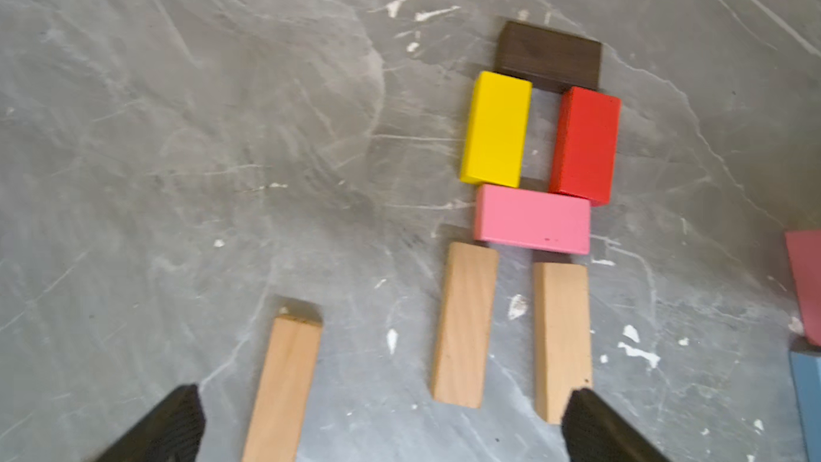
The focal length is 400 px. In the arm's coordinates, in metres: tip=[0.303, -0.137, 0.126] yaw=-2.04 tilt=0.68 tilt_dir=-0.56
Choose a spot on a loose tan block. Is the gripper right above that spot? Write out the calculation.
Loose tan block: pixel (281, 403)
Spot straight below the gripper: (359, 334)
Gap right in the picture ≈ -0.038 m
Gap up in the picture ≈ -0.028 m
Picture right, in the arm's axes = (cos(yaw), sin(yaw)) = (cos(-2.04), sin(-2.04)) = (-0.452, -0.892)
Picture up, in the arm's axes = (-sin(yaw), cos(yaw)) = (0.892, -0.452)
Move = gap right · picture right + gap up · picture up = -0.038 · (-0.452, -0.892) + (-0.028) · (0.892, -0.452) = (-0.008, 0.047) m
Target = tip + move = (0.303, -0.137) + (-0.008, 0.047) = (0.295, -0.090) m
Distance to move = √((-0.008)² + 0.047²) = 0.048 m
Lined up (within 0.02 m)? 0.048 ≥ 0.02, so no
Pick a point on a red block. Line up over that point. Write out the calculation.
Red block: pixel (585, 143)
Spot straight below the gripper: (359, 334)
Gap right in the picture ≈ 0.128 m
Gap up in the picture ≈ 0.097 m
Picture right, in the arm's axes = (cos(yaw), sin(yaw)) = (cos(-2.04), sin(-2.04)) = (-0.452, -0.892)
Picture up, in the arm's axes = (-sin(yaw), cos(yaw)) = (0.892, -0.452)
Move = gap right · picture right + gap up · picture up = 0.128 · (-0.452, -0.892) + 0.097 · (0.892, -0.452) = (0.029, -0.158) m
Target = tip + move = (0.303, -0.137) + (0.029, -0.158) = (0.332, -0.295) m
Distance to move = √(0.029² + (-0.158)²) = 0.161 m
Already lined up (within 0.02 m)? 0.161 ≥ 0.02, so no
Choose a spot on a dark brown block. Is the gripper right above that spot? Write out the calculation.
Dark brown block: pixel (548, 56)
Spot straight below the gripper: (359, 334)
Gap right in the picture ≈ 0.111 m
Gap up in the picture ≈ 0.147 m
Picture right, in the arm's axes = (cos(yaw), sin(yaw)) = (cos(-2.04), sin(-2.04)) = (-0.452, -0.892)
Picture up, in the arm's axes = (-sin(yaw), cos(yaw)) = (0.892, -0.452)
Move = gap right · picture right + gap up · picture up = 0.111 · (-0.452, -0.892) + 0.147 · (0.892, -0.452) = (0.081, -0.165) m
Target = tip + move = (0.303, -0.137) + (0.081, -0.165) = (0.384, -0.302) m
Distance to move = √(0.081² + (-0.165)²) = 0.184 m
Lined up (within 0.02 m)? 0.184 ≥ 0.02, so no
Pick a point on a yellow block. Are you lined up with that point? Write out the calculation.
Yellow block: pixel (495, 128)
Spot straight below the gripper: (359, 334)
Gap right in the picture ≈ 0.076 m
Gap up in the picture ≈ 0.105 m
Picture right, in the arm's axes = (cos(yaw), sin(yaw)) = (cos(-2.04), sin(-2.04)) = (-0.452, -0.892)
Picture up, in the arm's axes = (-sin(yaw), cos(yaw)) = (0.892, -0.452)
Move = gap right · picture right + gap up · picture up = 0.076 · (-0.452, -0.892) + 0.105 · (0.892, -0.452) = (0.059, -0.115) m
Target = tip + move = (0.303, -0.137) + (0.059, -0.115) = (0.362, -0.252) m
Distance to move = √(0.059² + (-0.115)²) = 0.129 m
Lined up (within 0.02 m)? 0.129 ≥ 0.02, so no
